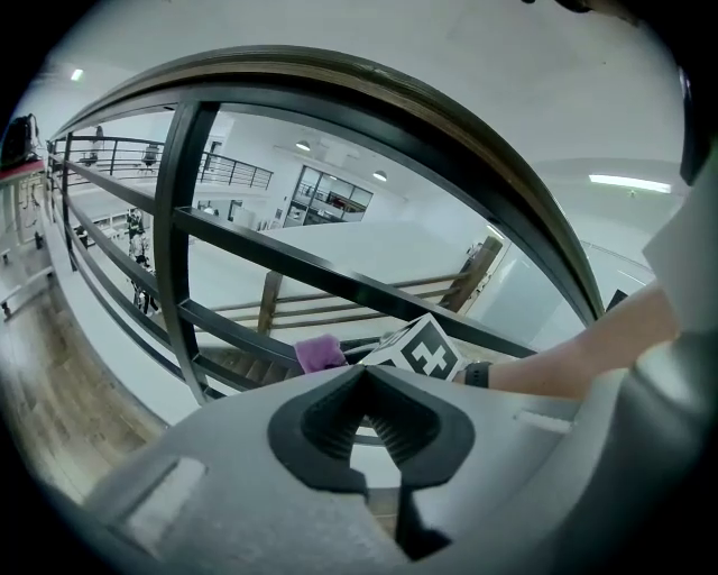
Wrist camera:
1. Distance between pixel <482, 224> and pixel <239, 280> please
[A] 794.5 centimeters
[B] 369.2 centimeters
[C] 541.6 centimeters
[B] 369.2 centimeters
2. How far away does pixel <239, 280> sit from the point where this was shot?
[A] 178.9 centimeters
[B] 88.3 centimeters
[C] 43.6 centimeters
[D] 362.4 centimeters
[A] 178.9 centimeters
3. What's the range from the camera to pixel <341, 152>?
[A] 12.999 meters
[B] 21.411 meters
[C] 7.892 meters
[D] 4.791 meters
[D] 4.791 meters
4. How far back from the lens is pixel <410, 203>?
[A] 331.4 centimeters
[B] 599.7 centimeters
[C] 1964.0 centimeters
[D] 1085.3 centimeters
[B] 599.7 centimeters
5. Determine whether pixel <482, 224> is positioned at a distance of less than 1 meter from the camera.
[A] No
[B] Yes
[A] No
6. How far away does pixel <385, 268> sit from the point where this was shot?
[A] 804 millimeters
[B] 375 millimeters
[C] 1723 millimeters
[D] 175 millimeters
[C] 1723 millimeters
